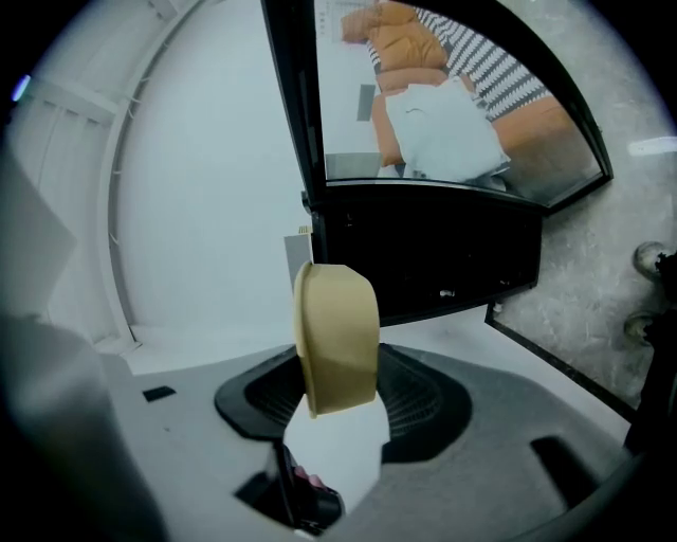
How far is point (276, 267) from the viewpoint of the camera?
68.2 cm

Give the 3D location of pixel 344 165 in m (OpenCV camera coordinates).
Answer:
(0.007, -0.195, 0.269)

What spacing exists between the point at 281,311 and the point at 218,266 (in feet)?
1.259

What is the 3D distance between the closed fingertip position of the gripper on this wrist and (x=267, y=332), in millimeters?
770

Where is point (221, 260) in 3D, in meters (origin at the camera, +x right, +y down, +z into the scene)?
(-0.567, -0.041, 0.660)

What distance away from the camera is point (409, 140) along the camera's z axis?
1.349 ft

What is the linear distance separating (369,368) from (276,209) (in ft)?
2.295

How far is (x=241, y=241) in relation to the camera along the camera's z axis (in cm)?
65.1

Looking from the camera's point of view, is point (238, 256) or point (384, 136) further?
point (238, 256)

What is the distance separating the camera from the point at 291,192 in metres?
0.627

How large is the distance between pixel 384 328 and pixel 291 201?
0.721m

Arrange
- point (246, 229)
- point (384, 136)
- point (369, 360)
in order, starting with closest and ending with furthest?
point (369, 360) → point (384, 136) → point (246, 229)

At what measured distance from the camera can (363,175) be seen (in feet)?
0.982

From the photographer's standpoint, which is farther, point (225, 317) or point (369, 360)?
point (225, 317)

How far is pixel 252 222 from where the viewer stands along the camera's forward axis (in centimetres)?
64.0

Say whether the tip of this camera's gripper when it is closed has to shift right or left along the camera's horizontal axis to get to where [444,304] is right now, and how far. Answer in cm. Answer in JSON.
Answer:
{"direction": "right", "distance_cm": 33.8}

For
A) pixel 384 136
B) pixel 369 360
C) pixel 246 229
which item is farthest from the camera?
pixel 246 229

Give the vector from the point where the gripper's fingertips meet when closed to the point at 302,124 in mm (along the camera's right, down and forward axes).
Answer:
(-40, -232, 48)

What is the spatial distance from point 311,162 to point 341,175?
8.7 centimetres

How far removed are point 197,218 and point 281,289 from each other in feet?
1.847

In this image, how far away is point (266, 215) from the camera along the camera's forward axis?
63.8cm

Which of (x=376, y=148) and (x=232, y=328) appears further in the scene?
(x=232, y=328)

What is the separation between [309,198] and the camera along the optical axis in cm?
31.3

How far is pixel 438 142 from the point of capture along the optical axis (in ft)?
1.134

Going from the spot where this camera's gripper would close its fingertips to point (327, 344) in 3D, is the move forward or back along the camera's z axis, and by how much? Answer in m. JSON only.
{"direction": "back", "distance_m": 0.021}

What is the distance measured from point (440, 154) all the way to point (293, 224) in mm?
588

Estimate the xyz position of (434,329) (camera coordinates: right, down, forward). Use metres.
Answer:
(0.480, 0.308, 0.723)
